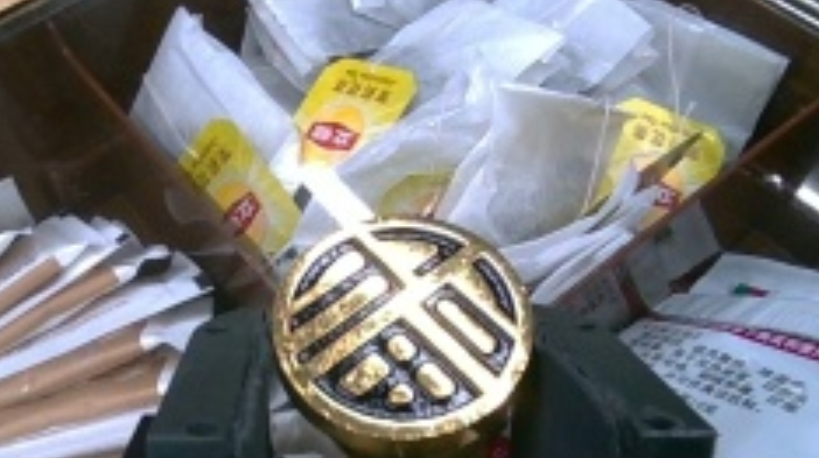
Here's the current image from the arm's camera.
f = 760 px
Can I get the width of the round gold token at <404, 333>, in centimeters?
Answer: 3.0 centimeters
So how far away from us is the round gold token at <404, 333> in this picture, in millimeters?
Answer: 92 millimeters
